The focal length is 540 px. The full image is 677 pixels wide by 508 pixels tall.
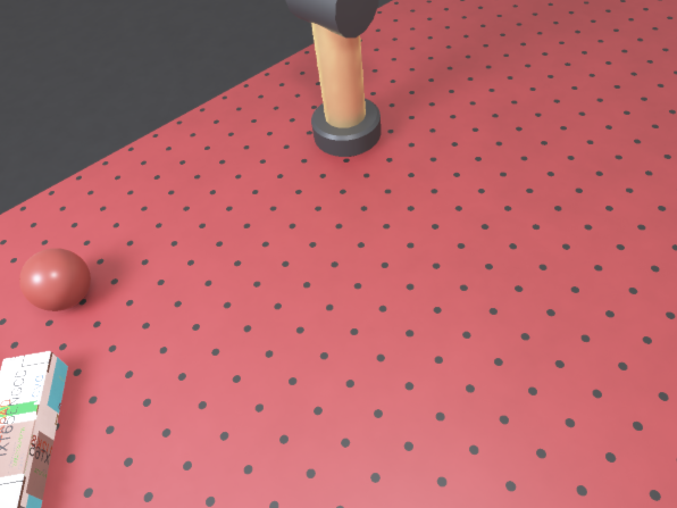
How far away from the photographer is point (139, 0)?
2391mm

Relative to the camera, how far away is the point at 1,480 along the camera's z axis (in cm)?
44.6

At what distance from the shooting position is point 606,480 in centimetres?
43.3

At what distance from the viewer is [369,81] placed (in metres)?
0.786

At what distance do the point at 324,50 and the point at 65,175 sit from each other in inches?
55.70

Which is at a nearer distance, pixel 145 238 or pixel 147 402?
pixel 147 402

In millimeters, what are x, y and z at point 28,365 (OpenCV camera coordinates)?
(-293, 105, 510)

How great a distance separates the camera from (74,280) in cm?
55.5

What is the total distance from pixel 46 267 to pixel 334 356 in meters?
0.303

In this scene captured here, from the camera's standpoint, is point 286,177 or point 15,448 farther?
point 286,177

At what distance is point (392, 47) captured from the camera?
83.3 centimetres

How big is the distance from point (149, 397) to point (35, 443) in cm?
9.9

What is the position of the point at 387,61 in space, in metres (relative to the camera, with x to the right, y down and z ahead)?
(0.075, -0.290, 0.811)

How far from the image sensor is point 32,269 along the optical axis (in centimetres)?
54.2

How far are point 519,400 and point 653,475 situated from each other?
113 mm

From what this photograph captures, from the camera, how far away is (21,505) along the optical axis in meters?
0.438

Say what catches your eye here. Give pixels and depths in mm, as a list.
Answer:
- ball (55, 280): 543 mm
